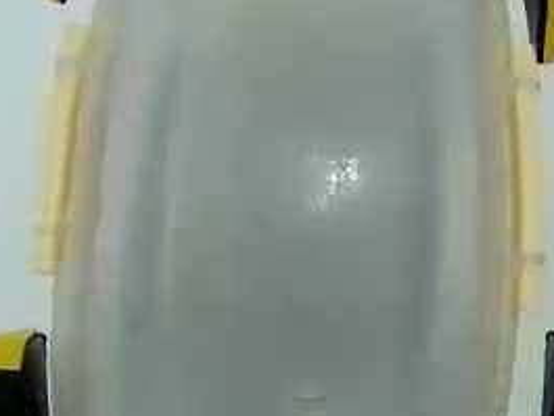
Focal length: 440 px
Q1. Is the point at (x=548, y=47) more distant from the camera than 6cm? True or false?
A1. True.

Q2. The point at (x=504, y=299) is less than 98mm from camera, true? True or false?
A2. False.

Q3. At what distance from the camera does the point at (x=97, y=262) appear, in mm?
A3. 167

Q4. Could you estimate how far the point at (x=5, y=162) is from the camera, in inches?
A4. 7.0

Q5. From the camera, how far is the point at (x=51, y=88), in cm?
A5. 17.7

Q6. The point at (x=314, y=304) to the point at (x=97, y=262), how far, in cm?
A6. 8.6

